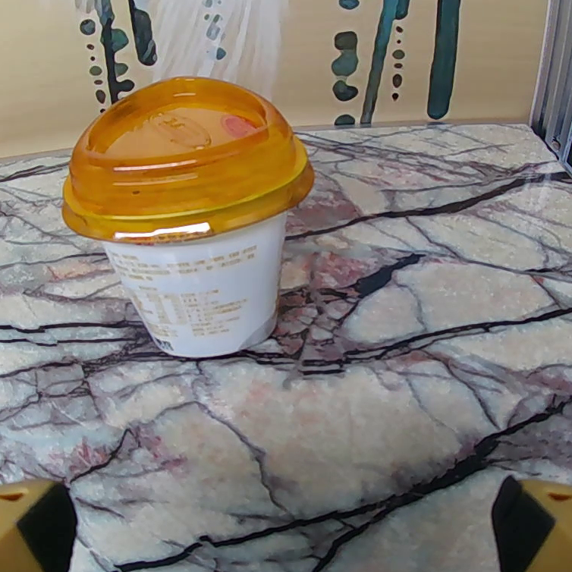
> Because of the orange lid, which side of the frame is the risky lane, left or right?
left
> Suppose the picture is shown in a mirror. Does the orange lid then appear on the right?
yes
